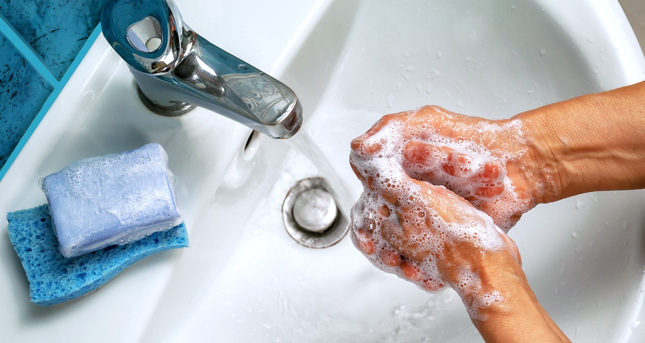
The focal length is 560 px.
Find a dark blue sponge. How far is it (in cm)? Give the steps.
Position in the image: (80, 268)
Endpoints: (18, 257), (187, 245)
Size in the image = √((187 - 18)² + (257 - 245)²) = 169 px
Actual size ≈ 10.9 cm
Depth = focal length · actual size / size in the image = 560 · 10.9 / 169 = 36.1 cm
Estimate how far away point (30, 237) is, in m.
0.362
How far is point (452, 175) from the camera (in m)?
0.426
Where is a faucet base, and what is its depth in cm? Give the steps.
Position in the image: (165, 109)
Endpoints: (139, 98), (191, 110)
Size in the image = √((191 - 139)² + (110 - 98)²) = 53 px
Actual size ≈ 4.1 cm
Depth = focal length · actual size / size in the image = 560 · 4.1 / 53 = 43.3 cm
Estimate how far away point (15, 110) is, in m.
0.408
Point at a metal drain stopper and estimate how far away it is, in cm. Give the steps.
Position in the image: (313, 214)
Endpoints: (296, 182), (329, 246)
Size in the image = √((329 - 296)² + (246 - 182)²) = 72 px
Actual size ≈ 6.9 cm
Depth = focal length · actual size / size in the image = 560 · 6.9 / 72 = 53.7 cm
